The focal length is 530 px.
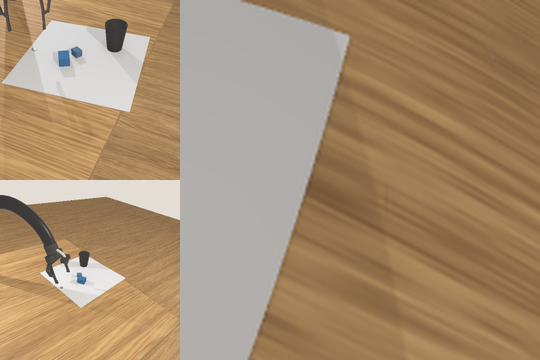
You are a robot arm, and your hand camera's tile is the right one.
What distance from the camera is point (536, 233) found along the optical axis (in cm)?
25.6

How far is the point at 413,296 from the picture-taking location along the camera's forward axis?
0.229 m

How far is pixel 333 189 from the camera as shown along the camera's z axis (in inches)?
9.12

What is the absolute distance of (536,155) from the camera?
0.269m

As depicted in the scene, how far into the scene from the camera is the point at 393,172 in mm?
242
